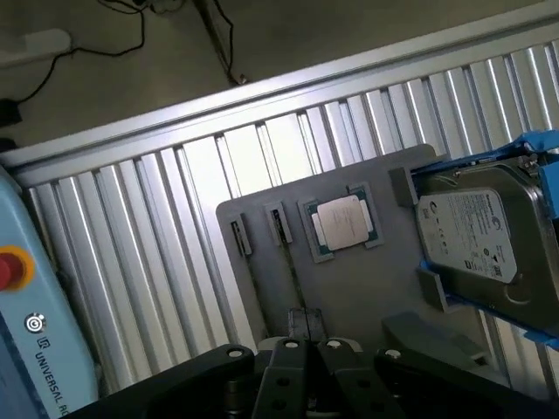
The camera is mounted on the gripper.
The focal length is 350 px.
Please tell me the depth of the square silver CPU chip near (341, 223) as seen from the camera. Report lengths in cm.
29.9 centimeters

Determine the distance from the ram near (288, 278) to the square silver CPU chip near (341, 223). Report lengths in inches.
2.7 inches

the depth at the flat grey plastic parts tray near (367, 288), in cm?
31.3 centimeters

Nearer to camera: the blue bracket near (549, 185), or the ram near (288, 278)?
The blue bracket

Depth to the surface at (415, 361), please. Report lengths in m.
0.096 meters

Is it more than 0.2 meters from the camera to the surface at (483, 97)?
Yes

